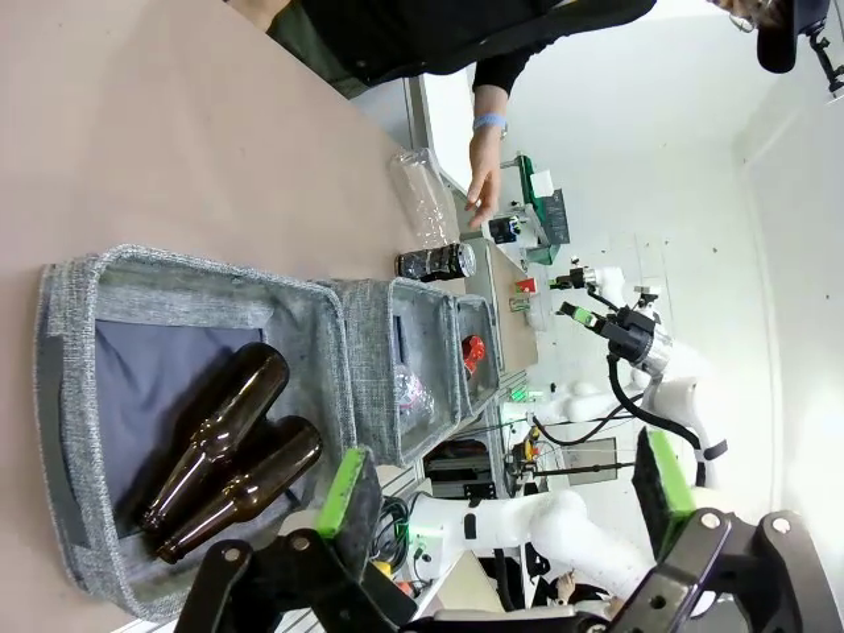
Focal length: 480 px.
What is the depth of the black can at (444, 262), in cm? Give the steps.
True size ≈ 13.5 cm
Endpoints: (395, 269), (474, 258)
Size in pixels = √((474 - 395)² + (269 - 258)²) = 80 px
Depth = focal length · true size / size in pixels = 480 · 13.5 / 80 = 81.0 cm
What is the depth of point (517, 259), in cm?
277.0
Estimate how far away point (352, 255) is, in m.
0.681
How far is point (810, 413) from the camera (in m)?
2.251
